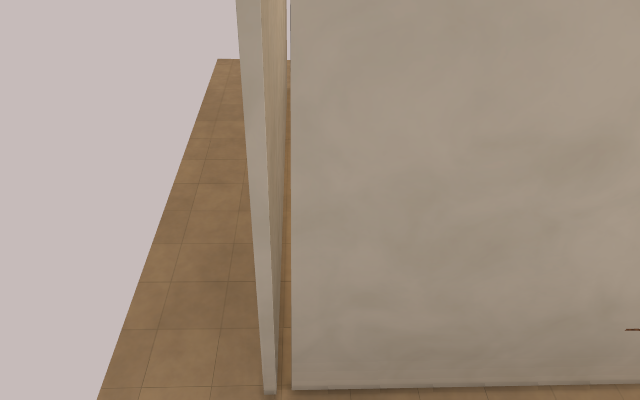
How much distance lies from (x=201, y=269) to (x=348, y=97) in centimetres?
185.3

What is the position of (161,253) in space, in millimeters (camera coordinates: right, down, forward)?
(-993, 335, 2898)

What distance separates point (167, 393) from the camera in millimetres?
2176

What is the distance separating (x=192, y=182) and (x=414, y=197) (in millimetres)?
2360

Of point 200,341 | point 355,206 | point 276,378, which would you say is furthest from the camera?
point 200,341

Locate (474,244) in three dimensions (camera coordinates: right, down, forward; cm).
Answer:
(55.4, 16.0, 166.0)

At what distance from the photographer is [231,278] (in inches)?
108.48

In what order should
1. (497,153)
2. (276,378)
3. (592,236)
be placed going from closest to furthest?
(497,153) < (592,236) < (276,378)

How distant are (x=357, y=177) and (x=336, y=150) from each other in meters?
0.122

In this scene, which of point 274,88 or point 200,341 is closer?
point 274,88

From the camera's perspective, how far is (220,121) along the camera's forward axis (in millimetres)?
4259

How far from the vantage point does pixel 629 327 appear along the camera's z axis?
2009mm

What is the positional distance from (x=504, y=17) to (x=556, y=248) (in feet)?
3.000

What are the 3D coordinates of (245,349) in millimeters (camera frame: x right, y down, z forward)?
(-383, 768, 2378)

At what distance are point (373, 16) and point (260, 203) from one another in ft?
2.153

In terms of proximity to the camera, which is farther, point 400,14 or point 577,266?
point 577,266

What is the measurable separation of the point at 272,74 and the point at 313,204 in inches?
20.64

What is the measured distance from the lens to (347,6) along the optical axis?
1.137 m

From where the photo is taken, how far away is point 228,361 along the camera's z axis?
7.612 feet

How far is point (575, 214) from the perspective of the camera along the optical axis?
62.62 inches

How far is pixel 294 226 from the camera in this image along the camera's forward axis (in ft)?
5.157

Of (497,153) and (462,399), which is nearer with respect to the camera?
(497,153)

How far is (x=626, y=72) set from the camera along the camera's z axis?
50.20 inches
